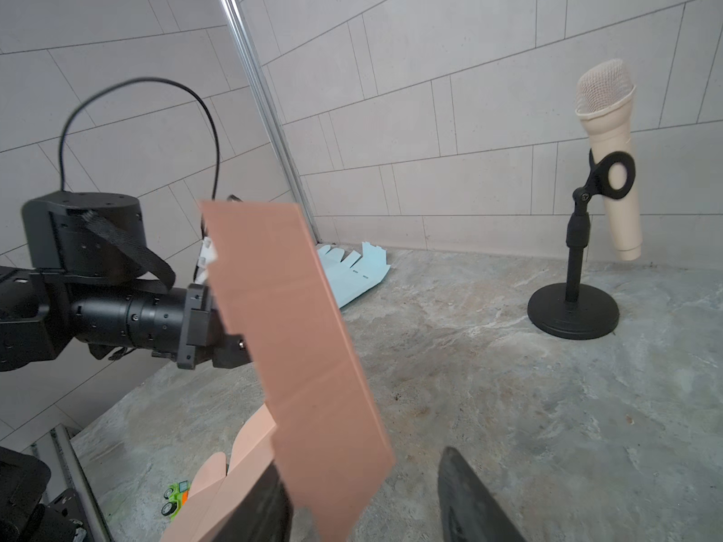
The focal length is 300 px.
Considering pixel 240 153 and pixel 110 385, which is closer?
pixel 110 385

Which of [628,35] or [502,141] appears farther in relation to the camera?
[502,141]

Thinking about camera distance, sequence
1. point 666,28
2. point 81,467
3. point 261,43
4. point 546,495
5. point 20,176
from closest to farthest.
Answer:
1. point 546,495
2. point 666,28
3. point 81,467
4. point 20,176
5. point 261,43

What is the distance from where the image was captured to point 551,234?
0.601 meters

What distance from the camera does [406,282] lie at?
0.658 metres

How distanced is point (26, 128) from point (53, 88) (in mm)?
83

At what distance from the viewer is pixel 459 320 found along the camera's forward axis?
1.695ft

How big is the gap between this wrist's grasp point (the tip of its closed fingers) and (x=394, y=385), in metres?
0.371

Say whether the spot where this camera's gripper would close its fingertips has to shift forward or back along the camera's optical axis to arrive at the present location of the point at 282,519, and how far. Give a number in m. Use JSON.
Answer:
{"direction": "back", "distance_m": 0.018}

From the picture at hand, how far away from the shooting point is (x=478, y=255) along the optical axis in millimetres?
671

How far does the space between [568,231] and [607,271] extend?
191mm

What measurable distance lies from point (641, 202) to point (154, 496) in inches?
32.95

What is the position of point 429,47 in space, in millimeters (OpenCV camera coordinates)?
(123, -375, 576)

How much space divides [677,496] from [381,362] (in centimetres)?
34.2

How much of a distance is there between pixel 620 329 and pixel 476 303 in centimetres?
19.8

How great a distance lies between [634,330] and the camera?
41.2 centimetres

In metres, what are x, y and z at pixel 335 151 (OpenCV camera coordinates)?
(-0.069, -0.289, 0.817)

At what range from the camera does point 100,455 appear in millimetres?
485

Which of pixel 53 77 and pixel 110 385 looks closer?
pixel 53 77

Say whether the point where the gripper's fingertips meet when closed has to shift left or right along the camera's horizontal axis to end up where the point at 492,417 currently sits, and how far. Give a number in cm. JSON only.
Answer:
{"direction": "right", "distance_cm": 16.2}

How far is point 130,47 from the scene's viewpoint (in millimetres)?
647

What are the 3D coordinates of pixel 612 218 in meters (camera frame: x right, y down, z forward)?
(0.318, -0.060, 0.390)

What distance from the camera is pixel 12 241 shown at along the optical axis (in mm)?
536

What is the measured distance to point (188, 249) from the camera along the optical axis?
2.461 feet

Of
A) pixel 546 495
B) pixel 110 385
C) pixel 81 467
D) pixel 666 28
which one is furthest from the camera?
pixel 110 385

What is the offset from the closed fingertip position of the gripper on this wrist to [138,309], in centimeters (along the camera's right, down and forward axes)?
(-19.1, -2.6, 16.9)

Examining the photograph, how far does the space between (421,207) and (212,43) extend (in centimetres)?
62.1
